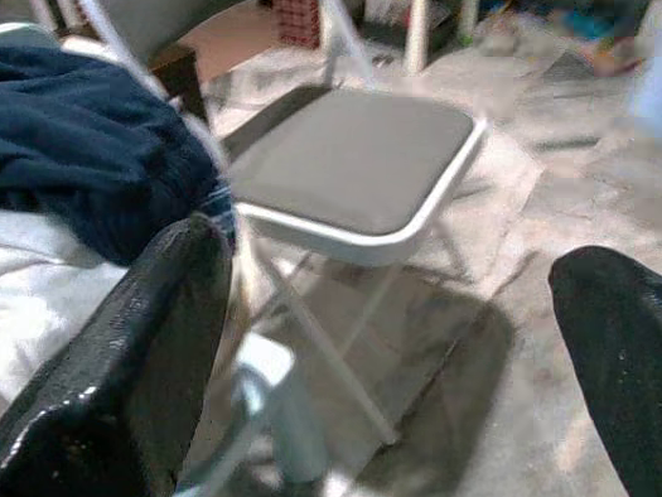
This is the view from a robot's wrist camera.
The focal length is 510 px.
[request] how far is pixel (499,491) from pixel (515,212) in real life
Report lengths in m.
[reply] roughly 0.718 m
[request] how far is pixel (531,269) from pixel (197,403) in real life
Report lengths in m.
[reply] roughly 1.150 m
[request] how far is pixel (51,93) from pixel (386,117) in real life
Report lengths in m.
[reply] roughly 0.581 m
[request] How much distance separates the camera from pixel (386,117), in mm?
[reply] roughly 845 mm
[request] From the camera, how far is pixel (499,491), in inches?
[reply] roughly 30.9 in
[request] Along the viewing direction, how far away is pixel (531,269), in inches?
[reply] roughly 44.6 in
